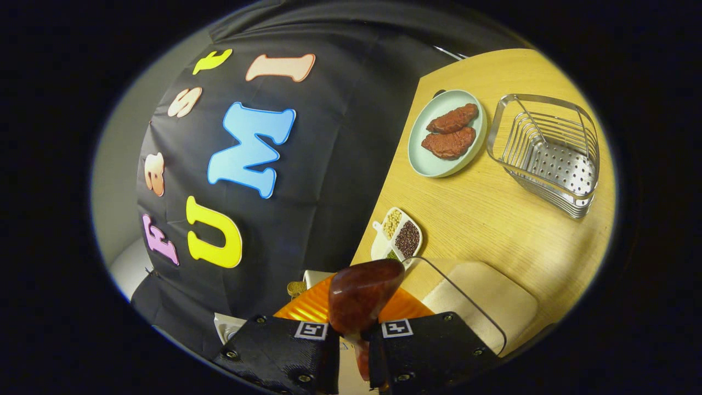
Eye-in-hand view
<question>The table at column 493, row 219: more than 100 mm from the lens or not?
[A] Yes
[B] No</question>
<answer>[A]</answer>
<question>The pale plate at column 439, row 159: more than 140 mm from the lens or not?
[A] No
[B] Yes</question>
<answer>[B]</answer>
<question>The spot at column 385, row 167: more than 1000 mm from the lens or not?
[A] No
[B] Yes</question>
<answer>[A]</answer>
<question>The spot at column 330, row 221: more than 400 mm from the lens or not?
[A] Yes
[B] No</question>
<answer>[A]</answer>
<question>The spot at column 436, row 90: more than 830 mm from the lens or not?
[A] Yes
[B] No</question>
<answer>[B]</answer>
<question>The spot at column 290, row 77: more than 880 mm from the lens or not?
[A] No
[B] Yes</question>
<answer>[A]</answer>
